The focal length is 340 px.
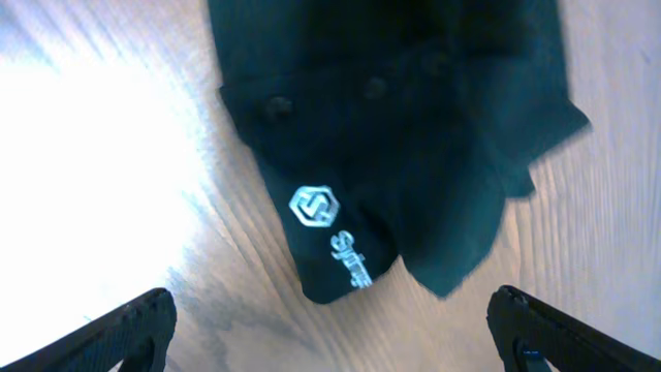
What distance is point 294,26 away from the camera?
0.174m

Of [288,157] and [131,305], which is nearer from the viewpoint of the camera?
[131,305]

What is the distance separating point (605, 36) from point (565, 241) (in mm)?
188

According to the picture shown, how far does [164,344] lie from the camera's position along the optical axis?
0.092 metres

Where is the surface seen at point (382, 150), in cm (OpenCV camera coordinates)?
(2.7, -1.9, 18.0)

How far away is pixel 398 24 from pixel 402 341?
24.9 centimetres

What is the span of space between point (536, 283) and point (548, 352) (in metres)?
0.316

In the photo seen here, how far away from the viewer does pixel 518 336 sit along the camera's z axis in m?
0.082

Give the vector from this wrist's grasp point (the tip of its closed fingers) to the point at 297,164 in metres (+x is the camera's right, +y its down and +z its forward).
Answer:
(-0.017, -0.045, 0.077)

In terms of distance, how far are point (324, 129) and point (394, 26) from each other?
0.252 ft

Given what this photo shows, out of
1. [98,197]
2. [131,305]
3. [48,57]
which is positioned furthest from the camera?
[98,197]

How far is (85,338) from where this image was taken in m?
0.064

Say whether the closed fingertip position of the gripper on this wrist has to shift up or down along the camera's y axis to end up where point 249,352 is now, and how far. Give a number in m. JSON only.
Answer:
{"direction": "down", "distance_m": 0.084}

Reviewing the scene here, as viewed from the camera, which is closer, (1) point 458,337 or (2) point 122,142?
(2) point 122,142

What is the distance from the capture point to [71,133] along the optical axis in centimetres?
15.8

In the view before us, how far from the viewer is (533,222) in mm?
304

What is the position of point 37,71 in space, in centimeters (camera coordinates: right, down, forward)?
(-13.0, -5.1, 14.7)

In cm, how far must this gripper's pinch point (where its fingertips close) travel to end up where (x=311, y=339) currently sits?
17.7

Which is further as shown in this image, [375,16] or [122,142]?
[375,16]

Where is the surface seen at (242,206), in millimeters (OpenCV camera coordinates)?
(-54, 12, 200)

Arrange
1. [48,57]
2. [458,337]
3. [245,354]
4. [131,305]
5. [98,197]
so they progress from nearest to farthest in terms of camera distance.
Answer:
[131,305], [48,57], [98,197], [245,354], [458,337]

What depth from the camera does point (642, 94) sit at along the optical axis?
11.97 inches

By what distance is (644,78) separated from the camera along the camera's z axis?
0.298 metres

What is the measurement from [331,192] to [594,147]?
0.274 meters

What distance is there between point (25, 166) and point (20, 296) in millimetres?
70

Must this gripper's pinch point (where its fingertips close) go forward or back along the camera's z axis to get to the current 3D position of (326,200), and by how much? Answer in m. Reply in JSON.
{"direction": "forward", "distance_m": 0.080}

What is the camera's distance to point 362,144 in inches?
6.97
